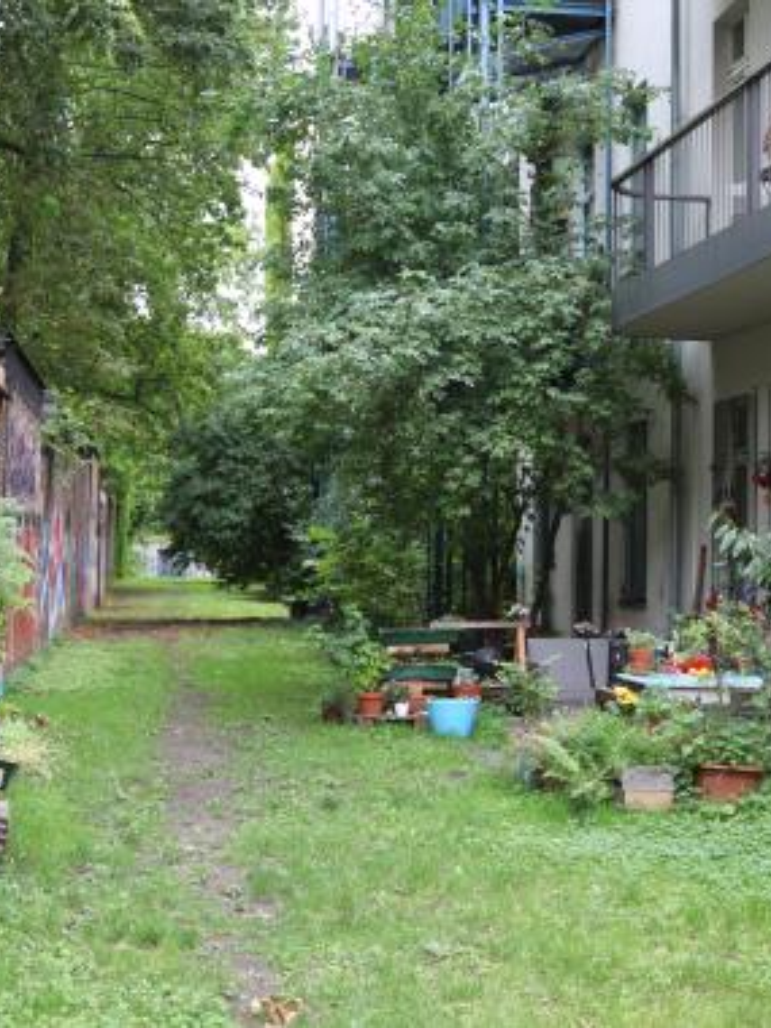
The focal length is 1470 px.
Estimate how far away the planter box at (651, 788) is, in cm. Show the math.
Edges: (620, 787), (676, 787)
Real size ~ 33.1 cm
Size in the image = 676 - 620 = 56 px
Distance from the camera = focal length * real size / size in the image = 1470 * 33.1 / 56 = 868.9 cm
